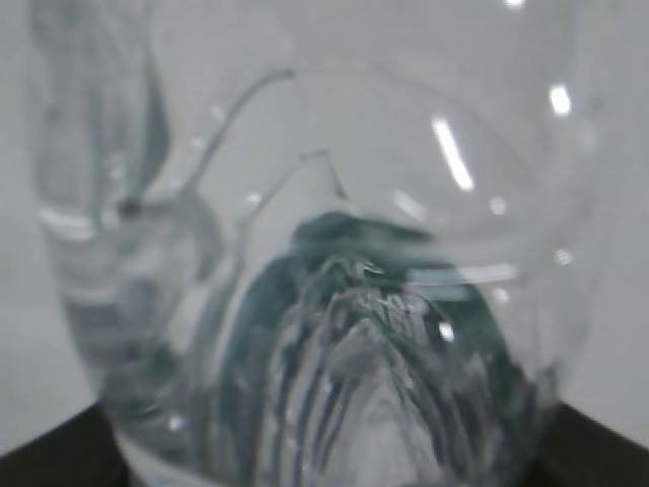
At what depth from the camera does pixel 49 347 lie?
23.4cm

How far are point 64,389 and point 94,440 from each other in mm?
201

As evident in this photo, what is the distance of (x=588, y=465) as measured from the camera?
6.1 cm

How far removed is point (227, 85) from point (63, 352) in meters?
0.179

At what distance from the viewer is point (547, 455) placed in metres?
0.064

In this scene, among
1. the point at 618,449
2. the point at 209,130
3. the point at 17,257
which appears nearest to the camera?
the point at 618,449

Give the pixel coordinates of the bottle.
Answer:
[335,305]

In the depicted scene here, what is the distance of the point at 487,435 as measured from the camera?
0.262 ft

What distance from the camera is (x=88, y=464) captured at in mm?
62

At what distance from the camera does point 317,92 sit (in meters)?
0.319

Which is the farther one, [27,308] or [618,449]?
[27,308]

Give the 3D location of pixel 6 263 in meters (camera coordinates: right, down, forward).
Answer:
(-0.140, 0.017, 0.219)

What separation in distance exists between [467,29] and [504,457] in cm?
33.3

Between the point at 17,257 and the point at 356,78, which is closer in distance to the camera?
the point at 17,257

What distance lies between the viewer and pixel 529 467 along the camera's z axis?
63mm

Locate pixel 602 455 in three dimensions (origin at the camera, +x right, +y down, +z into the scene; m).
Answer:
(0.035, 0.029, 0.064)

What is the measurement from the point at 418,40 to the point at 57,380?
0.981 ft

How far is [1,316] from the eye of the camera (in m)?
0.213
